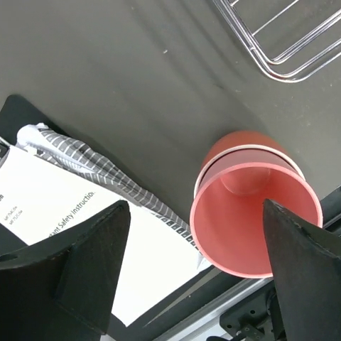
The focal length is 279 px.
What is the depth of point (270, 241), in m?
0.134
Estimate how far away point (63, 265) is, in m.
0.076
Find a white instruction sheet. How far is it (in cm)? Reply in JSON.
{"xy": [55, 220], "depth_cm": 34.3}
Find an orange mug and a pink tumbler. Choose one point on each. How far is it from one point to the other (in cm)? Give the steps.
Orange mug: pixel (239, 142), depth ≈ 20.8 cm
Pink tumbler: pixel (254, 227), depth ≈ 22.7 cm
Offset across the image ≈ 6.9 cm
Depth offset = 22.7 - 20.8 = 1.9 cm
Total distance = √(offset across the image² + depth offset²) = √(6.9² + 1.9²) = 7.2 cm
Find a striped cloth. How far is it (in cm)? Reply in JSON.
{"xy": [83, 160], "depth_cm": 27.9}
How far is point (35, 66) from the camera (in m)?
0.290
